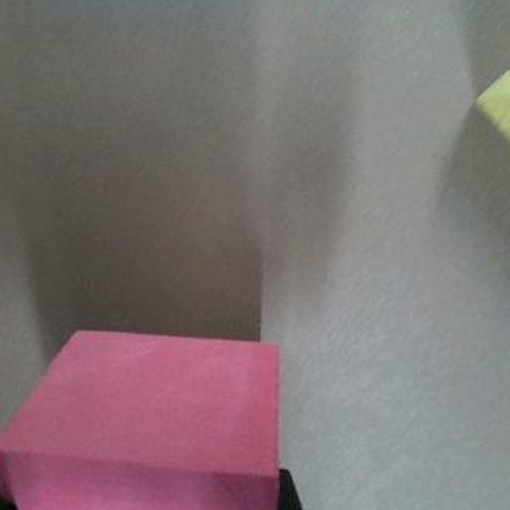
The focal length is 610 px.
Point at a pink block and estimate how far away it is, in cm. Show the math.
Pixel: (134, 461)
Edge pixels: (3, 495), (276, 495)
Span in the image = 276 - 3 = 273 px
Physical span ≈ 5.7 cm
Depth = focal length × physical span / span in the image = 610 × 5.7 / 273 = 12.7 cm
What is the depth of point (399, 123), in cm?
17.4
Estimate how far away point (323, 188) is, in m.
0.181
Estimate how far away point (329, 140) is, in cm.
17.7
